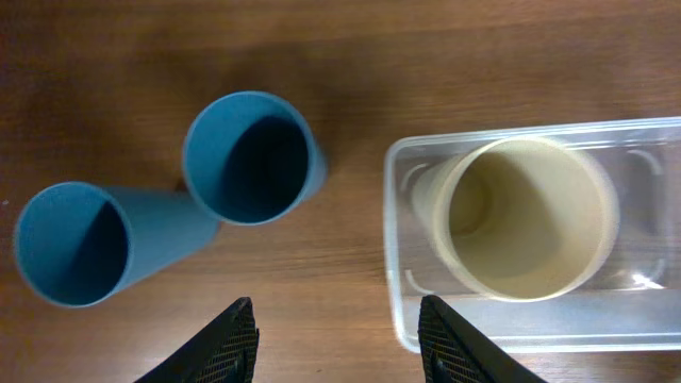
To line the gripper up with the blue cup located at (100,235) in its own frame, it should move 22.4 cm left and 10.4 cm down.
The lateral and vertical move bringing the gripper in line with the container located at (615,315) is 26.0 cm right and 17.6 cm down.
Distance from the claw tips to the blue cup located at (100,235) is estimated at 31.5 cm.
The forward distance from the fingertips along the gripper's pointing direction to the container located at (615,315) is 17.0 cm.
